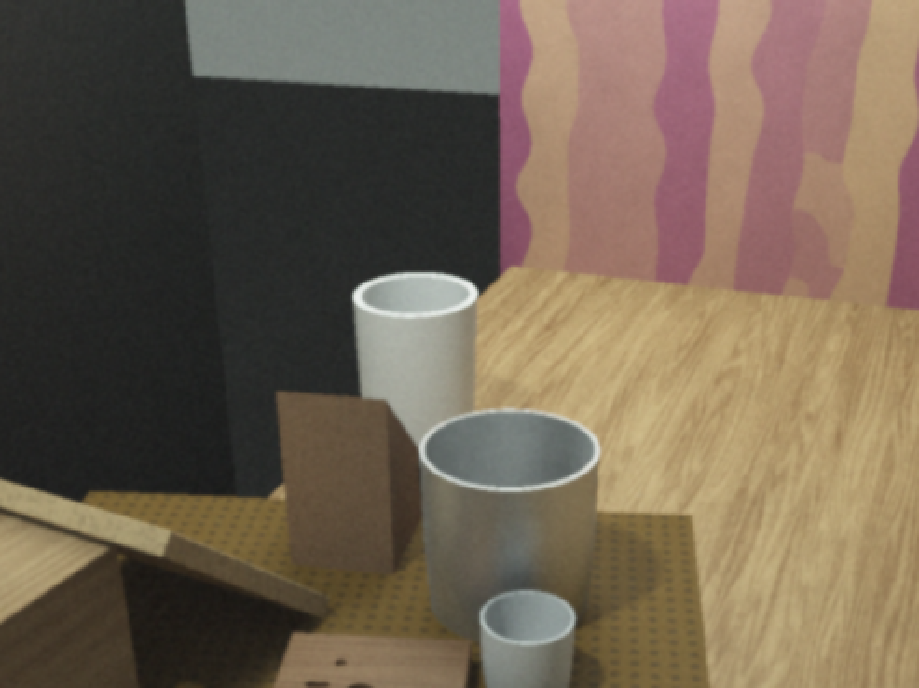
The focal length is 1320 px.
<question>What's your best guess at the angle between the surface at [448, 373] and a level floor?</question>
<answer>About 88 degrees</answer>
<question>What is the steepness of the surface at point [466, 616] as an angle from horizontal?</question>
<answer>About 86 degrees</answer>
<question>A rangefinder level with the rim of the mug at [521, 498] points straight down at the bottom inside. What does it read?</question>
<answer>About 9.7 centimeters</answer>
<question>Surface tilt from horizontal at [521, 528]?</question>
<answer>About 90 degrees</answer>
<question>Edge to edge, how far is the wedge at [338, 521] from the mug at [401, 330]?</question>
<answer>About 1.7 centimeters</answer>
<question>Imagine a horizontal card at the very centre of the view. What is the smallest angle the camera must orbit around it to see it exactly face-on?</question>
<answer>About 68 degrees</answer>
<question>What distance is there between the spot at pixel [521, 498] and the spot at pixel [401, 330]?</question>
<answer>About 22.8 centimeters</answer>
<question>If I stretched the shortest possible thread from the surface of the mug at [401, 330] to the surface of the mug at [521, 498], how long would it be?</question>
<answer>About 10.9 centimeters</answer>
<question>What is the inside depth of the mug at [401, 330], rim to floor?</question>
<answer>About 10.9 centimeters</answer>
